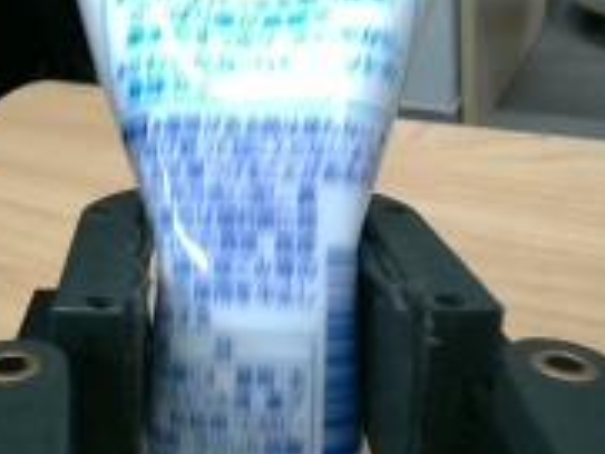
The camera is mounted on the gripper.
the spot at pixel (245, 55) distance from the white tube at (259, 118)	0.8 centimeters
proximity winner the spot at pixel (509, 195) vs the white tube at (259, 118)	the white tube at (259, 118)
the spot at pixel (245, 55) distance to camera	8.7 centimeters
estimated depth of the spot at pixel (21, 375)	6.6 centimeters
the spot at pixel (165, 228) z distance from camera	8.4 centimeters
